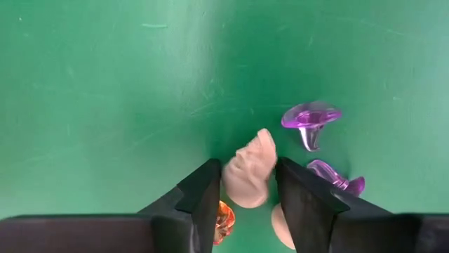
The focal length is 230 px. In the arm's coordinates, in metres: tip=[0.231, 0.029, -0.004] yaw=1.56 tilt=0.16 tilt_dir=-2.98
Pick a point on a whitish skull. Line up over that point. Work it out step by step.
Whitish skull: at (247, 174)
Spot straight below the gripper: (247, 168)
Error right in the picture ≈ -0.001 m
Error up in the picture ≈ 0.004 m
Picture right, in the arm's axes = (cos(yaw), sin(yaw)) = (cos(1.56), sin(1.56)) = (0.011, 1.000)
Picture up, in the arm's axes = (-sin(yaw), cos(yaw)) = (-1.000, 0.011)
Move = error right × picture right + error up × picture up = -0.001 × (0.011, 1.000) + 0.004 × (-1.000, 0.011) = (-0.004, -0.001) m
Goal = tip + move = (0.231, 0.029) + (-0.004, -0.001) = (0.227, 0.028) m
Length of the move = √((-0.004)² + (-0.001)²) = 0.004 m
Lined up before moving (within 0.02 m)? 0.004 < 0.02, so yes
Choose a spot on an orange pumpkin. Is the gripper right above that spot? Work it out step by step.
Orange pumpkin: at (223, 216)
Spot straight below the gripper: (247, 168)
Error right in the picture ≈ -0.012 m
Error up in the picture ≈ -0.019 m
Picture right, in the arm's axes = (cos(yaw), sin(yaw)) = (cos(1.56), sin(1.56)) = (0.011, 1.000)
Picture up, in the arm's axes = (-sin(yaw), cos(yaw)) = (-1.000, 0.011)
Move = error right × picture right + error up × picture up = -0.012 × (0.011, 1.000) + (-0.019) × (-1.000, 0.011) = (0.019, -0.012) m
Goal = tip + move = (0.231, 0.029) + (0.019, -0.012) = (0.250, 0.017) m
Length of the move = √(0.019² + (-0.012)²) = 0.022 m
Lined up (within 0.02 m)? 0.022 ≥ 0.02, so no
